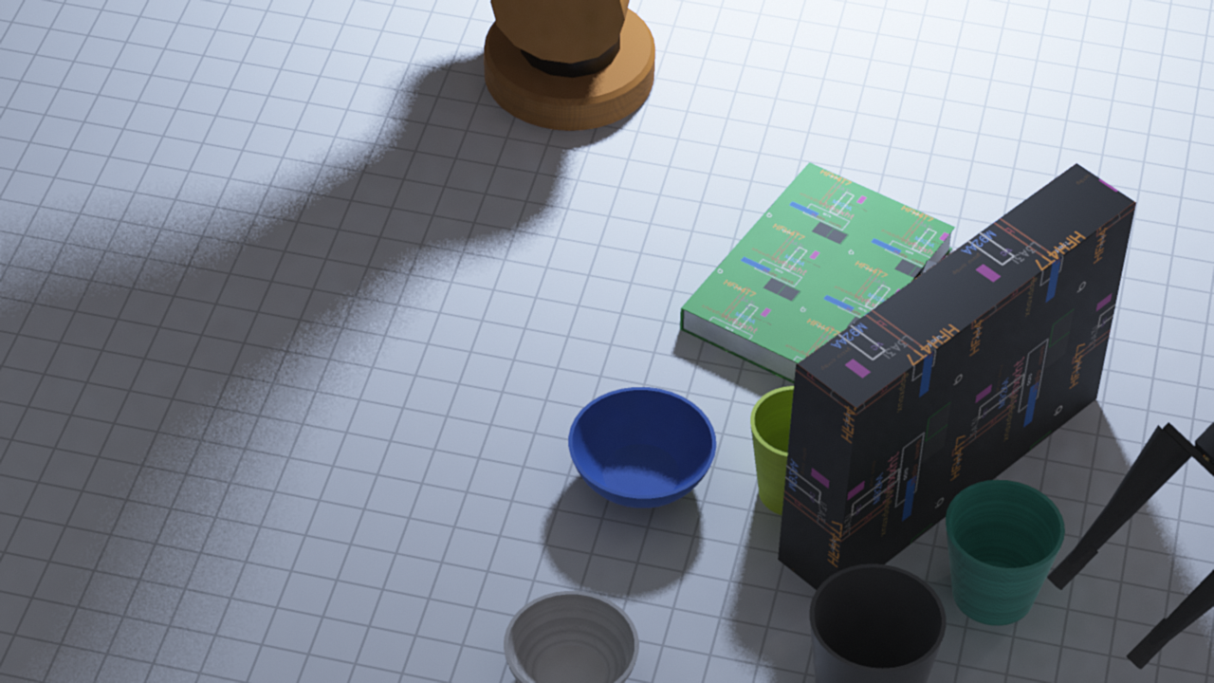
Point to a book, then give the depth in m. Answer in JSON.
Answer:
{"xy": [811, 270], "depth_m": 2.319}

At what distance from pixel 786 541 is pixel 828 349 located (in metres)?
0.181

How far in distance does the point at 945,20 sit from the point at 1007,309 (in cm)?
55.8

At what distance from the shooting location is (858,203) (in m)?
2.371

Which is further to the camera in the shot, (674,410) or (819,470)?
(674,410)

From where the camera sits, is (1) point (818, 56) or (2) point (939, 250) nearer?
(2) point (939, 250)

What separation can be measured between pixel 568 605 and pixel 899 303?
310 mm

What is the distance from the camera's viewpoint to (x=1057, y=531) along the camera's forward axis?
208.9 centimetres

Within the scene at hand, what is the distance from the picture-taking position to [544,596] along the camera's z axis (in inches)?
81.98

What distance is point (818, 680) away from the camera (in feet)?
6.589

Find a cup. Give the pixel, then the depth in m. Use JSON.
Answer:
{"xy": [1001, 548], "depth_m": 2.144}

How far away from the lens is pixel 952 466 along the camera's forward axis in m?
2.142

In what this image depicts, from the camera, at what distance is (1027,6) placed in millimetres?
2574

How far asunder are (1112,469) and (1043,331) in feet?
0.498

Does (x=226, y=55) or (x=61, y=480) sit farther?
(x=226, y=55)

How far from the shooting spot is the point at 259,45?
252.4 cm

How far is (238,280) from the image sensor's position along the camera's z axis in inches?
91.97

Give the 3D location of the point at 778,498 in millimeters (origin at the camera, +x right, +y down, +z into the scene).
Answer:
(123, 113, 2167)

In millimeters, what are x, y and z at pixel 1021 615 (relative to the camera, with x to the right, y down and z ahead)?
(291, 192, 2116)
